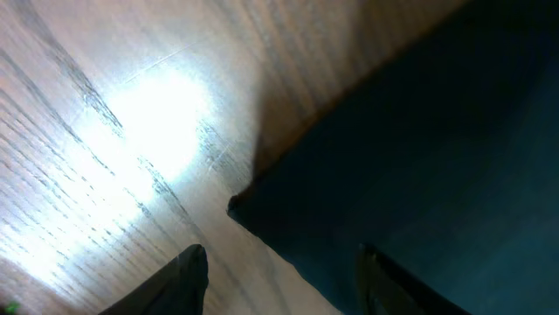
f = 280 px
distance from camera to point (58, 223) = 139 mm.
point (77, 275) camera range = 150 mm.
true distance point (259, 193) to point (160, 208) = 50 mm.
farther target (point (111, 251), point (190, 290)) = Point (111, 251).
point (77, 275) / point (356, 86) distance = 173 mm.
